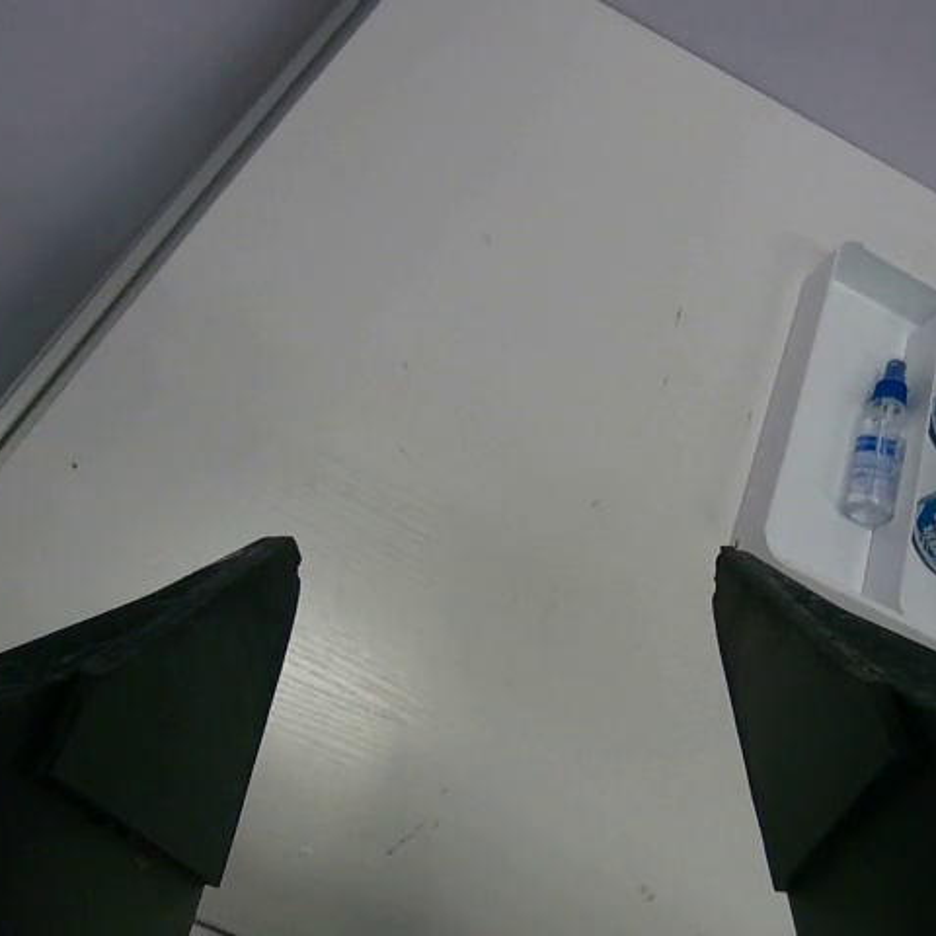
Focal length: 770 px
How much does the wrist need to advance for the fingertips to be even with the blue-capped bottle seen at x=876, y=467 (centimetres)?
25 centimetres.

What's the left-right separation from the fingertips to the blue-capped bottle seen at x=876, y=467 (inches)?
9 inches right.

